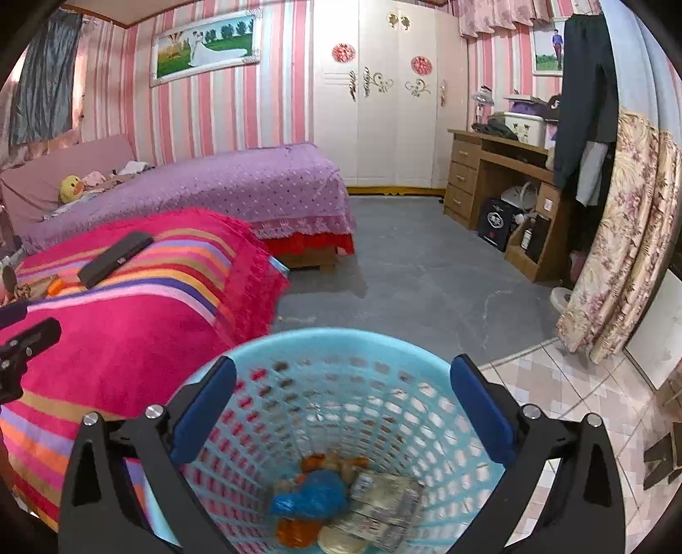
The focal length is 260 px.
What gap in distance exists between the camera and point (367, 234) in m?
1.648

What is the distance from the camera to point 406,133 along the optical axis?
2.149m

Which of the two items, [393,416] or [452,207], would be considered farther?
[452,207]

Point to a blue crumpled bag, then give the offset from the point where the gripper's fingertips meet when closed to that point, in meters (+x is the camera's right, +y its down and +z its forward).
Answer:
(311, 494), offset (-0.033, 0.190, 0.077)

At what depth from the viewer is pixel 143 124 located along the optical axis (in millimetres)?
1982

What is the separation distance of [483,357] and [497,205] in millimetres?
1174

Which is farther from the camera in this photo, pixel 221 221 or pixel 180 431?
pixel 221 221

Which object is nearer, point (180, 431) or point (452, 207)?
point (180, 431)

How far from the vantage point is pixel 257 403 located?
0.222 metres

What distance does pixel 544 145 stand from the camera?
1.183m

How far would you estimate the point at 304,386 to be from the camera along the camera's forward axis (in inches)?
9.56

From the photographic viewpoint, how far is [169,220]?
16.63 inches

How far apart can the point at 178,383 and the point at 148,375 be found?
0.103ft

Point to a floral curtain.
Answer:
[618, 239]

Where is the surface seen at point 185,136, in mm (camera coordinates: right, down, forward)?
(-1755, -1607, 2238)

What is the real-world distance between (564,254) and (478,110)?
1.499m

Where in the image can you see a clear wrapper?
[384,499]

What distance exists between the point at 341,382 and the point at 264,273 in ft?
0.956

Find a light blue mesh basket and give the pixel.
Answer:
[341, 354]

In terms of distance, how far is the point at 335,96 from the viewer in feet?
6.167

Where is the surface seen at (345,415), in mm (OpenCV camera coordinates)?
(4, 153, 269)
